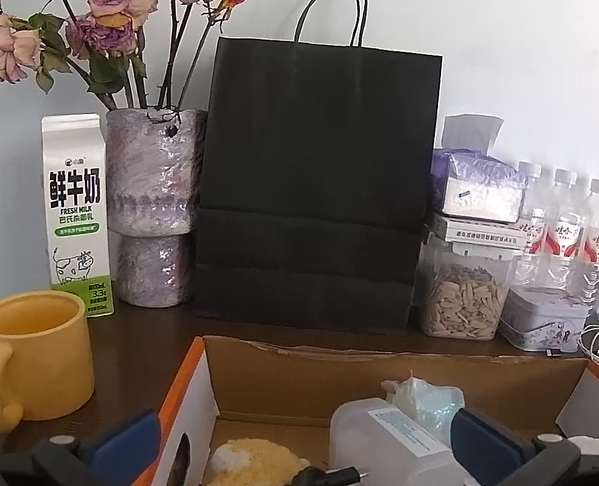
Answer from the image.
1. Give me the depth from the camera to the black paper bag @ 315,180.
~50 cm
